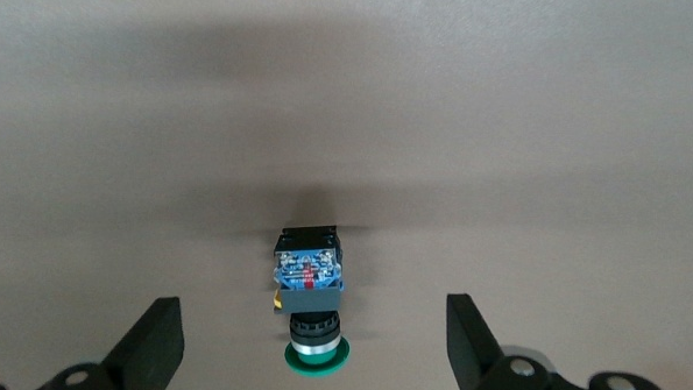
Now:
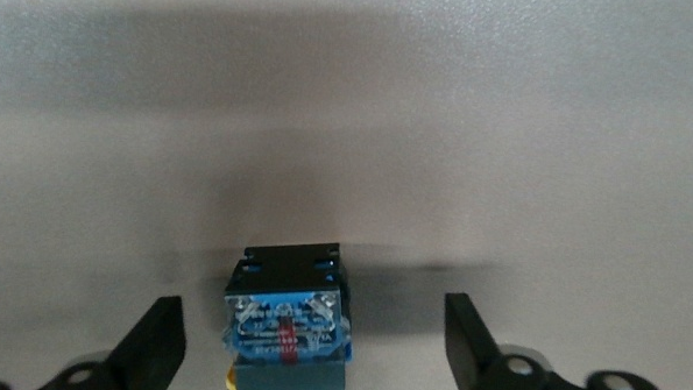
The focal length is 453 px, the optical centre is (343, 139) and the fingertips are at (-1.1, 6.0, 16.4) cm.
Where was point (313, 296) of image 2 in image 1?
[321, 252]
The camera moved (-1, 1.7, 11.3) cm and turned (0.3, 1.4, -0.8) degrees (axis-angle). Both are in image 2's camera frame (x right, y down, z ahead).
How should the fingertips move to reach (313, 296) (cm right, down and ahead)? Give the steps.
In image 1: (321, 252)
Lens distortion: small
Without the rotation = (321, 252) rotated by (-0.3, -1.4, 0.8) degrees = (308, 254)
Disparity in y = 254 − 296 = -42 px
Pixels from centre = 254 − 139 = 115 px
Depth = (focal length × move down − pixels from centre × move ahead) / disparity = (453 × 1.7 − 115 × 11.3) / (-42) = (770.1 − 1299.5) / (-42) = -529.4 / (-42) = 12.6 cm
Right of the camera = (x − centre x) × depth / focal length = (313 − 343) × 12.6 / 453 = -0.8 cm
Down from the camera = (y − centre y) × depth / focal length = (296 − 139) × 12.6 / 453 = 4.4 cm
From the fingertips = (right, down, depth) − fingertips = (-0.8, 4.4, 12.6) − (-1.1, 6.0, 16.4) = (0.3, -1.6, -3.8) cm
Between the fingers? no
